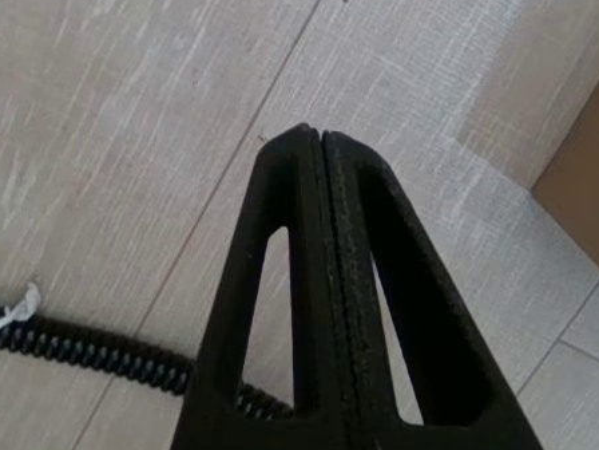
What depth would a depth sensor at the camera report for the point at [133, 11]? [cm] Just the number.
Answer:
36.0
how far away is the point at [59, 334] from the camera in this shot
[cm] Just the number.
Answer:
40.5
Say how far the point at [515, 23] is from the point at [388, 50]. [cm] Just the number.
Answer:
5.6
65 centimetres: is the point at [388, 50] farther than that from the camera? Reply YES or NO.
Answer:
NO.
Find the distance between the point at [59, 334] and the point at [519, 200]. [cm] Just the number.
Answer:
22.6
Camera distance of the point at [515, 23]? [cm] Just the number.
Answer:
38.1
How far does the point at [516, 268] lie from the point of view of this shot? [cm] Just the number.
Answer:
43.2
